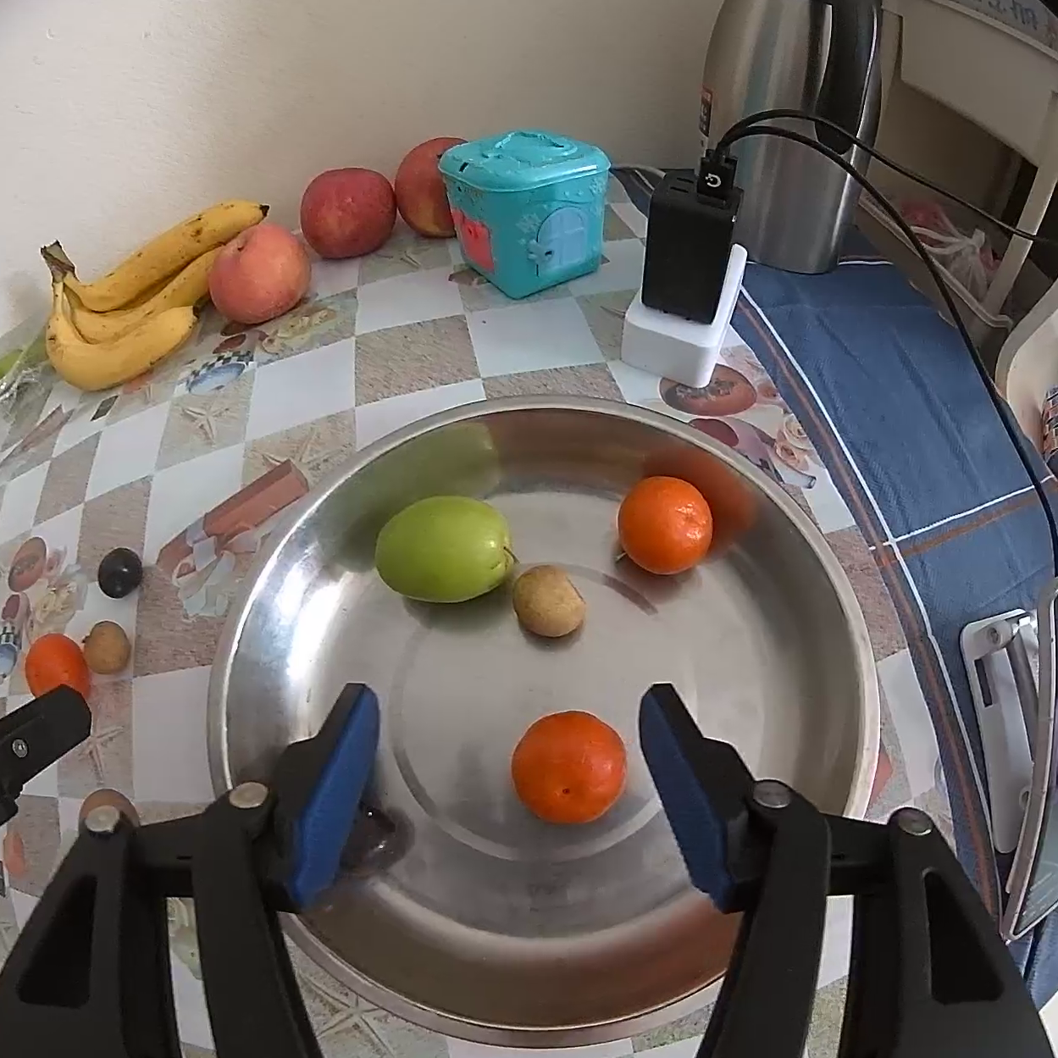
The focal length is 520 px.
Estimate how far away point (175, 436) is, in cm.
26.5
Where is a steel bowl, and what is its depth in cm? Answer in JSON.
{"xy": [804, 656], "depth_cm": 16.6}
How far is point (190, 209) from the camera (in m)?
0.315
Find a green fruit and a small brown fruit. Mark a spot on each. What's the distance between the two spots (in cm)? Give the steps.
Green fruit: pixel (444, 550), depth ≈ 17.9 cm
Small brown fruit: pixel (549, 601), depth ≈ 17.9 cm
Offset in the image plane ≈ 4.0 cm
Depth offset = 17.9 − 17.9 = 0.0 cm
Total distance = √(offset in the image plane² + depth offset²) = √(4.0² + 0.0²) = 4.0 cm
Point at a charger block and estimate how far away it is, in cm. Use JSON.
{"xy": [685, 249], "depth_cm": 18.7}
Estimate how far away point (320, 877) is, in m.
0.068
